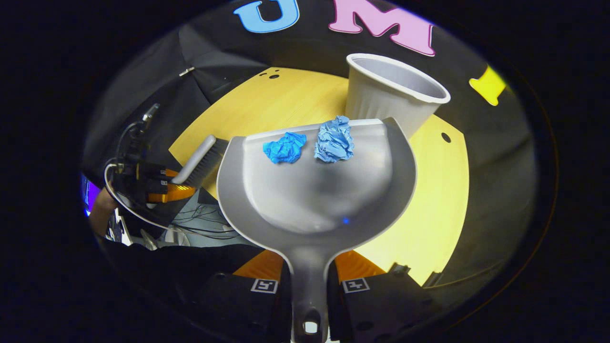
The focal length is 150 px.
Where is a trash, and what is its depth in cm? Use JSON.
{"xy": [335, 141], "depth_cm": 15.9}
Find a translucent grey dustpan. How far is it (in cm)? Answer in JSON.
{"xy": [310, 207], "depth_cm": 15.3}
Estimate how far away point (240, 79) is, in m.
0.68
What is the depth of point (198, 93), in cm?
65.2
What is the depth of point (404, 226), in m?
0.27
